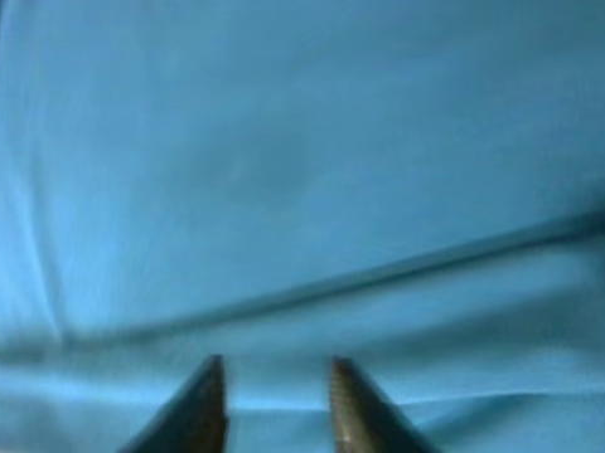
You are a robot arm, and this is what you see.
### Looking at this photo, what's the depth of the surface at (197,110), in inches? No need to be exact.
About 8 inches.

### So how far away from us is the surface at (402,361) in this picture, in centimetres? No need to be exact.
Its depth is about 19 centimetres.

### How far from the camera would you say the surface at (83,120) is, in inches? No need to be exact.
Around 10 inches.

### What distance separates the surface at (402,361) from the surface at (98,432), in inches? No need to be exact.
roughly 10 inches

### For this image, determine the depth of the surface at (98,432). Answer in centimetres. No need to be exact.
Somewhere near 30 centimetres.

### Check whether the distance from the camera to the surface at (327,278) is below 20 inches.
yep

